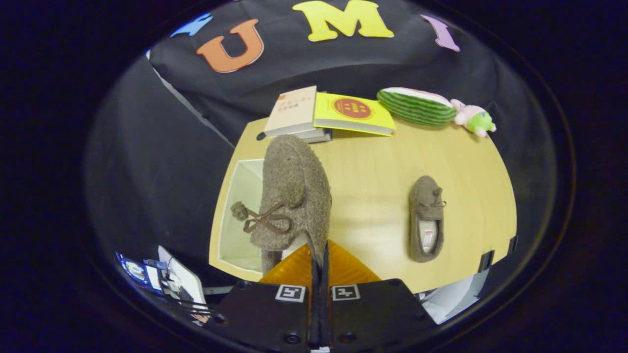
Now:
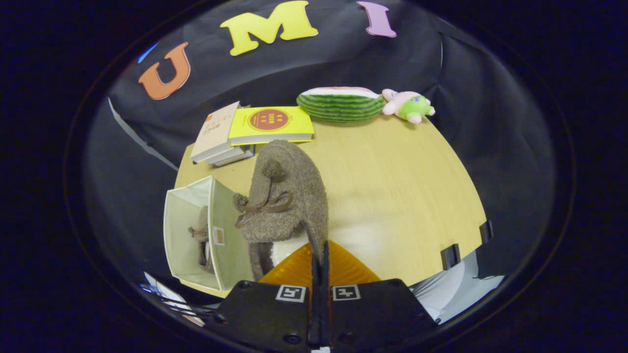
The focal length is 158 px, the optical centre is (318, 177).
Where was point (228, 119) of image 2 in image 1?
[308, 101]
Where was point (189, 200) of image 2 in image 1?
[257, 175]
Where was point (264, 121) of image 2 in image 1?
[348, 109]
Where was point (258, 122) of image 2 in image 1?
[342, 108]
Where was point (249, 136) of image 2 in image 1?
[335, 120]
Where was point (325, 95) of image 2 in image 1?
[410, 96]
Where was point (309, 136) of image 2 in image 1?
[390, 131]
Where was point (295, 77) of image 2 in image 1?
[371, 73]
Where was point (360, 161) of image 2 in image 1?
[436, 163]
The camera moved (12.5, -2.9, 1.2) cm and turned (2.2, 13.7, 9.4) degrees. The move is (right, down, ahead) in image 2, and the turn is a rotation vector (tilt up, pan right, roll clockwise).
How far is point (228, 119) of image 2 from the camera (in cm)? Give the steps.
Match in image 1: (308, 101)
Lens distortion: too large to triangulate
Depth: about 45.8 cm
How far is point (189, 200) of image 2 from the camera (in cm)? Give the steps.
Match in image 1: (257, 175)
Lens distortion: too large to triangulate
Depth: about 34.5 cm
